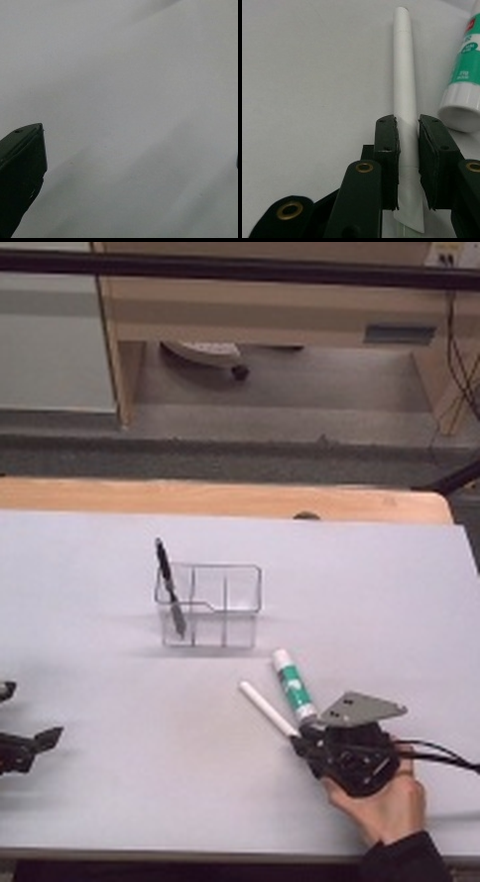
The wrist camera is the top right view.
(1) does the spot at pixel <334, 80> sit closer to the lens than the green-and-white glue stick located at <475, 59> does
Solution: no
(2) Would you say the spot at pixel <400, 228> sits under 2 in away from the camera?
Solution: no
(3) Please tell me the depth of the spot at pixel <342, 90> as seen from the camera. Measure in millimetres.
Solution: 141 mm
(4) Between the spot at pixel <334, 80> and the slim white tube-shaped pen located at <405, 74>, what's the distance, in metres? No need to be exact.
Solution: 0.05 m
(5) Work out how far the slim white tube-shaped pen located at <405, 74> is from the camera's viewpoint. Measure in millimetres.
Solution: 114 mm
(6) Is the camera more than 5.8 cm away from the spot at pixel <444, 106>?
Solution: yes
